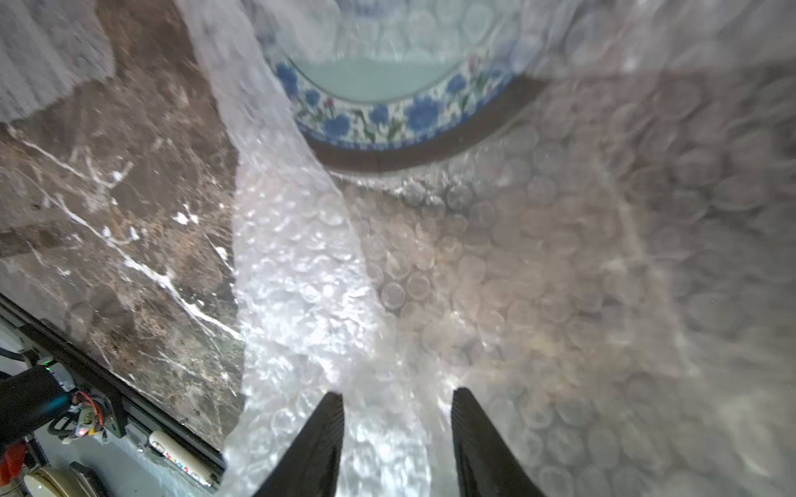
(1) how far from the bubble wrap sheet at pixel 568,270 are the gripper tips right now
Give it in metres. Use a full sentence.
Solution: Measured at the fingertips, my distance to the bubble wrap sheet at pixel 568,270 is 0.076 metres.
